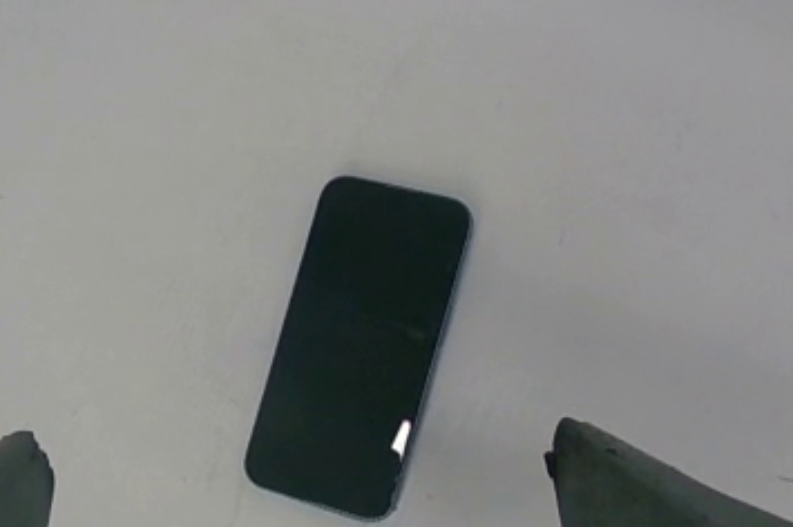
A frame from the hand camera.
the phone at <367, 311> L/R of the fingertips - right
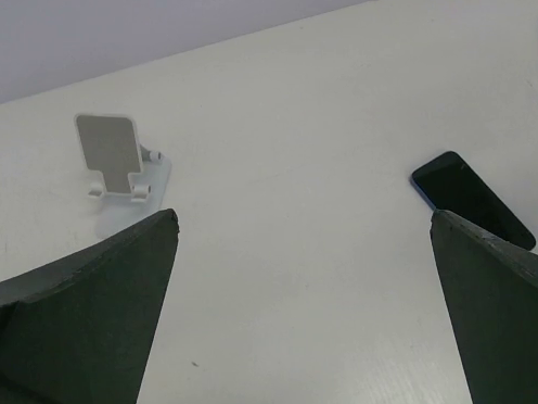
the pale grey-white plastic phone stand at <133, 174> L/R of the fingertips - left
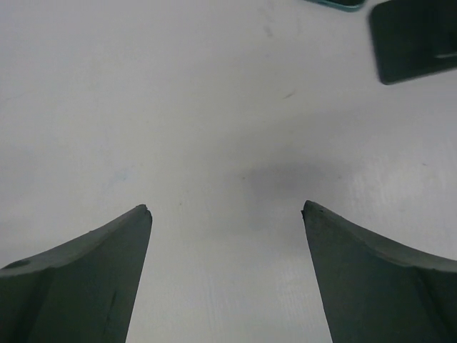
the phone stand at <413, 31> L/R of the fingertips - right
